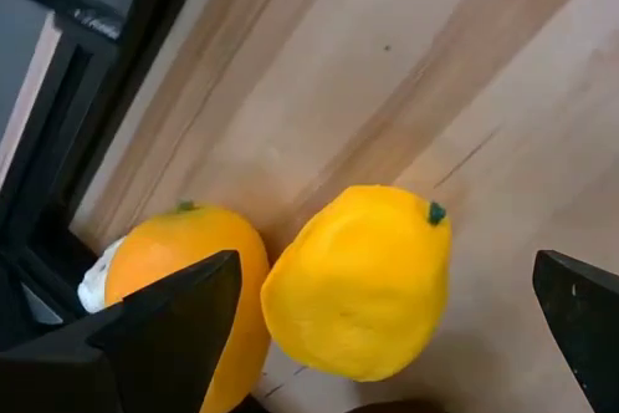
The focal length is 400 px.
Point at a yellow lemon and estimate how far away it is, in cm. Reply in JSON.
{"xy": [354, 290], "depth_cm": 10.1}
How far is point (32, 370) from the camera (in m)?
0.05
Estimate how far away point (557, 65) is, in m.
0.11
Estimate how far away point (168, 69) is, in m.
0.14
